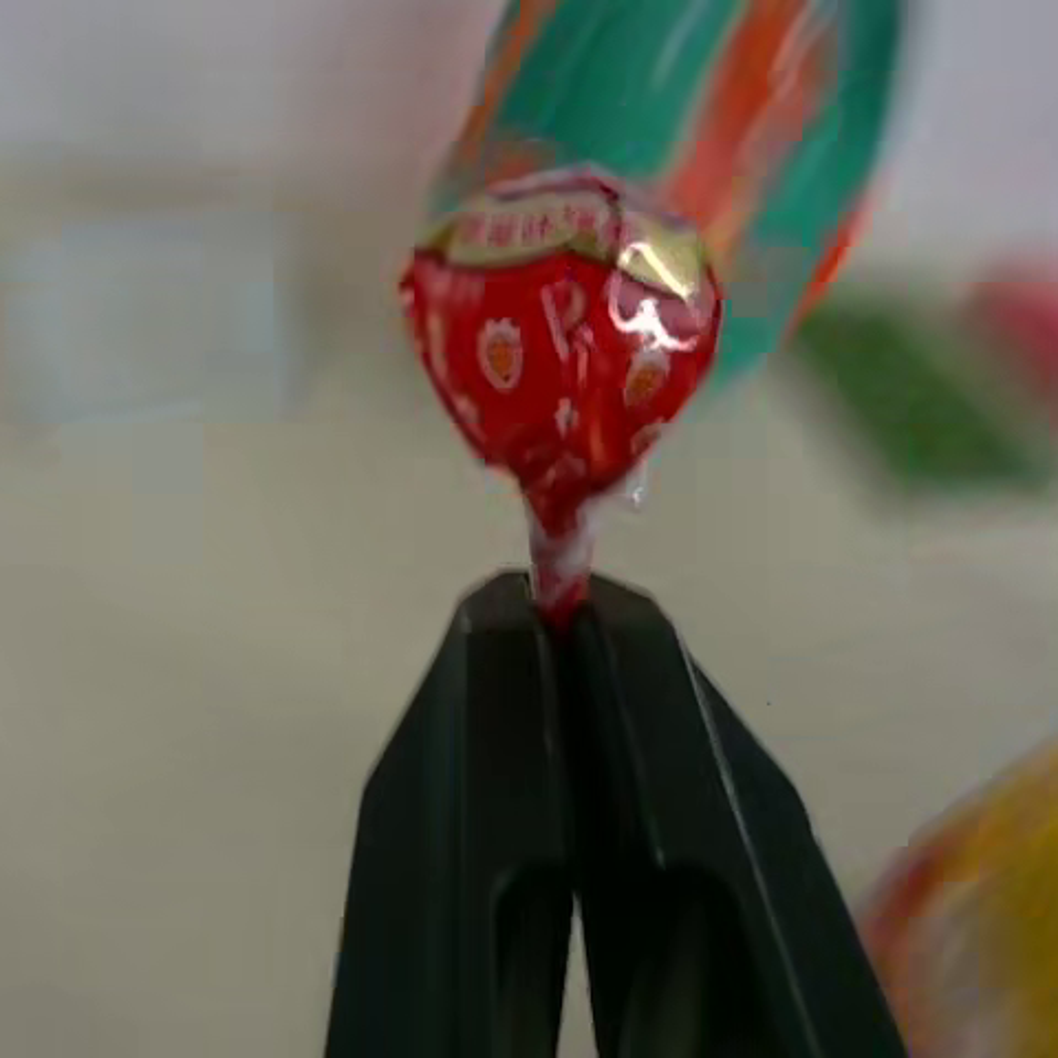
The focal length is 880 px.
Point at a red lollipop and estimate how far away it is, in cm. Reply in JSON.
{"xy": [565, 303], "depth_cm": 7.2}
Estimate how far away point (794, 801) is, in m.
0.065
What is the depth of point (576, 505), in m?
0.076
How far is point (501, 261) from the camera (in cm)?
7.3
